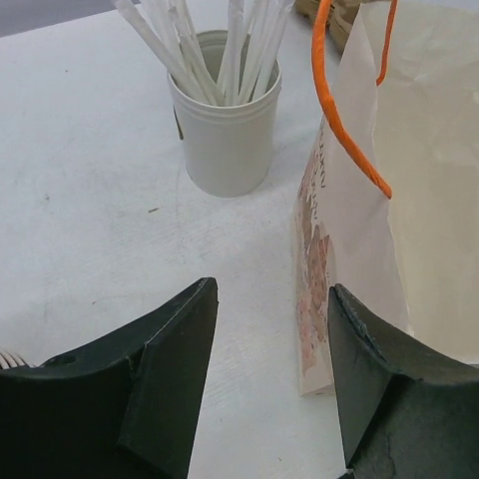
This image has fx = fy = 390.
Does the white cup at (228, 140) lie to the left of the claw here? (yes/no)
Yes
Moving 40 cm along the pointing direction, do the gripper's fingertips undershoot the white cup at (228, 140)? (yes/no)
No
